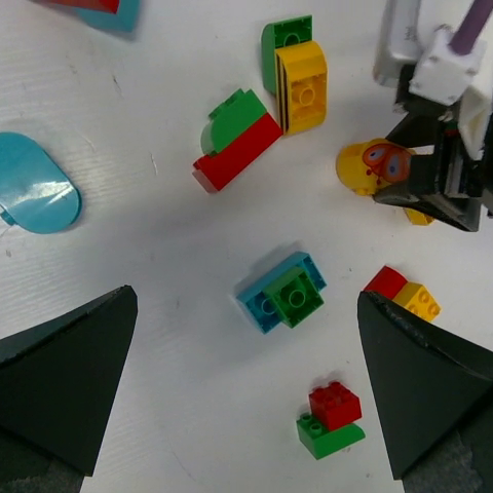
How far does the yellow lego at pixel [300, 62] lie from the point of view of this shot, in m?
0.27

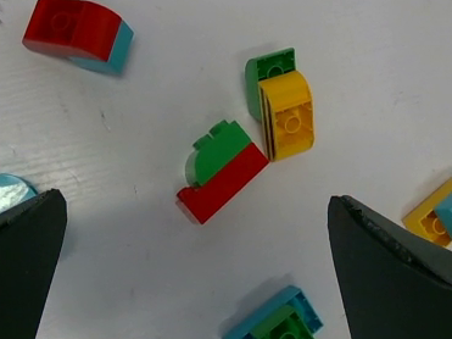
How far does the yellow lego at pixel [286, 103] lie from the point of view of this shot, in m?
0.32

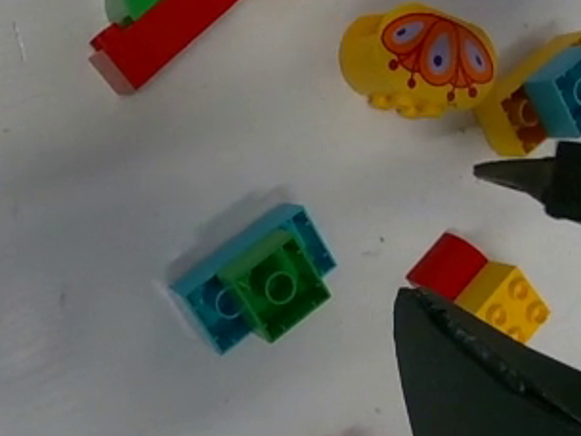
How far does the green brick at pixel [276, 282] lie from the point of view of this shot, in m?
0.30

